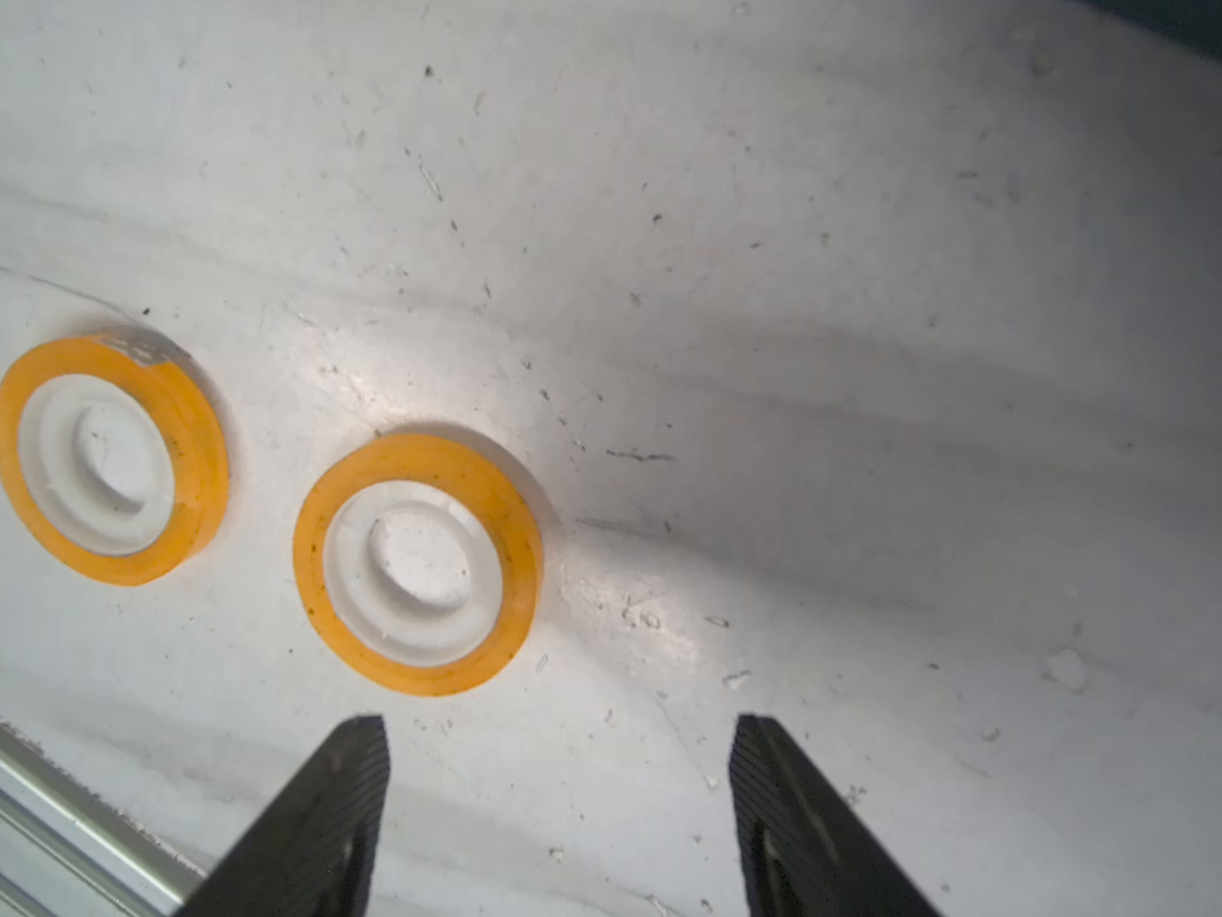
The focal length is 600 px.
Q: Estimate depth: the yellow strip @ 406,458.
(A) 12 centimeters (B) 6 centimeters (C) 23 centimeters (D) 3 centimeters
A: (A)
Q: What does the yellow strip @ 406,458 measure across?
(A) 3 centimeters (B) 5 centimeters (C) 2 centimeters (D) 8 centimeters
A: (B)
